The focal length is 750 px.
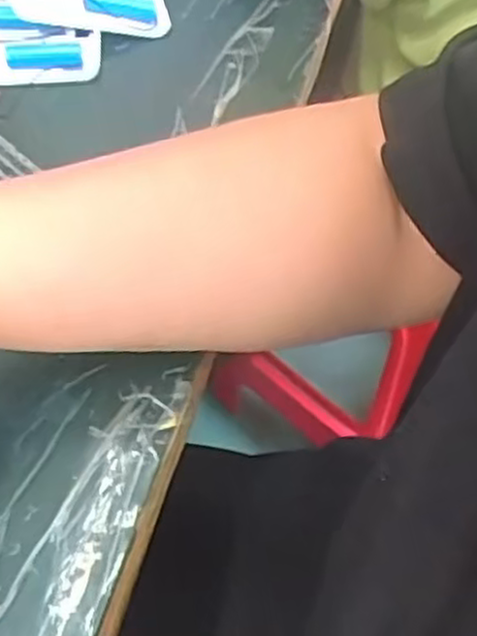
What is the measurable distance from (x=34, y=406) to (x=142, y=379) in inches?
2.12

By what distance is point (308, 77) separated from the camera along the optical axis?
0.526m

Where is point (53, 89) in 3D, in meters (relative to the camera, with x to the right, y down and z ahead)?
(-0.121, -0.147, 0.511)

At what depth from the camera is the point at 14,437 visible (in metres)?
0.352

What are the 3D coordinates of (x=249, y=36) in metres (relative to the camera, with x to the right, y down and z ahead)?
(0.007, -0.189, 0.538)

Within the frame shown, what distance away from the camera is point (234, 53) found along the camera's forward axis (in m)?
0.530

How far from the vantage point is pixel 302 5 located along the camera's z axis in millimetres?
566

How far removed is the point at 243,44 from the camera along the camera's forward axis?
535 mm

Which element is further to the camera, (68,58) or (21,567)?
(68,58)

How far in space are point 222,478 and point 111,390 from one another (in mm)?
194

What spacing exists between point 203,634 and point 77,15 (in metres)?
0.413

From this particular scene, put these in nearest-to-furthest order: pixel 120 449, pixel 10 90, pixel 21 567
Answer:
pixel 21 567 < pixel 120 449 < pixel 10 90

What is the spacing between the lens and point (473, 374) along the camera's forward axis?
29.3cm

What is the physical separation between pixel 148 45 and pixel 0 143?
13.0cm

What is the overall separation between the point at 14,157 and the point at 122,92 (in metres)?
0.091

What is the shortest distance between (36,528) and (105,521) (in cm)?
3.0

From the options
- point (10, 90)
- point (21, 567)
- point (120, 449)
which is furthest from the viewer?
point (10, 90)

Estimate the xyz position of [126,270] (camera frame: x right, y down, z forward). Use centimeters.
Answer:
(-4.7, -1.9, 32.0)

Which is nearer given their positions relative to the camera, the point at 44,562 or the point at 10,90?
the point at 44,562

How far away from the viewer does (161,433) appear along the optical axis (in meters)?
0.356

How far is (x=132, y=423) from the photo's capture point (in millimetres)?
356

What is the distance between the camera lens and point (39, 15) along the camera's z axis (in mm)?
520
